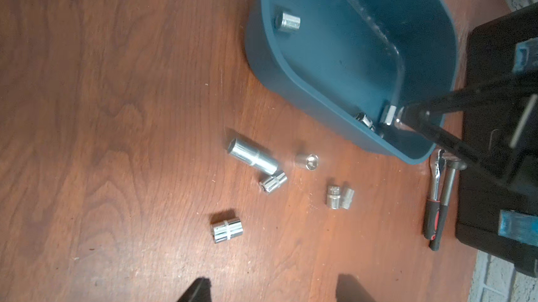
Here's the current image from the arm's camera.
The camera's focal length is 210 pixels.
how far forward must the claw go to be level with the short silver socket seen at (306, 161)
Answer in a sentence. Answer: Along the tool axis, the short silver socket seen at (306, 161) sits beyond the tool tip by 138 mm.
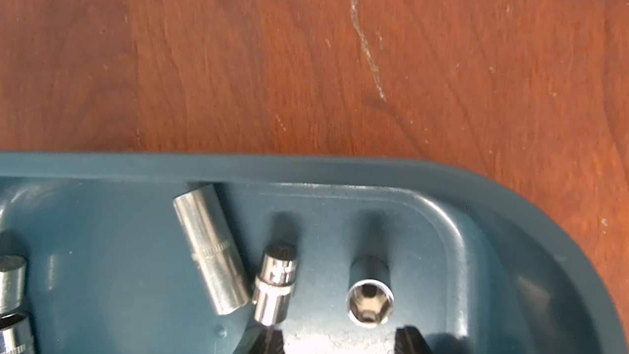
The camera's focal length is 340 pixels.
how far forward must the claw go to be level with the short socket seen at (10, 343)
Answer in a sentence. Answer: Along the tool axis, the short socket seen at (10, 343) sits beyond the tool tip by 38 mm.
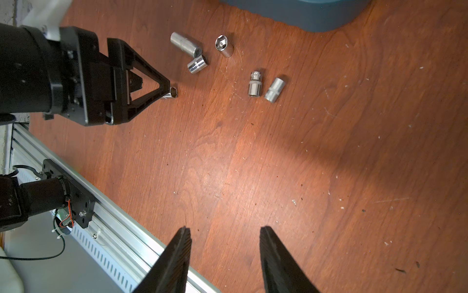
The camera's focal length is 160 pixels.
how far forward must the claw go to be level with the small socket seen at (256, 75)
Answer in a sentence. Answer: Along the tool axis, the small socket seen at (256, 75) sits beyond the tool tip by 137 mm.
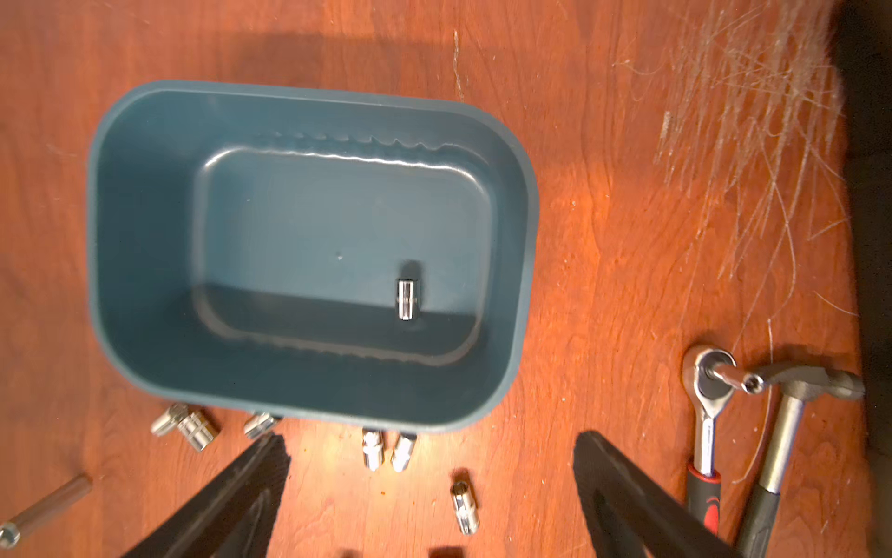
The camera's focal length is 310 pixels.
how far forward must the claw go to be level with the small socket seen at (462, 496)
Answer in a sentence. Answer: Along the tool axis, the small socket seen at (462, 496) sits beyond the tool tip by 76 mm.
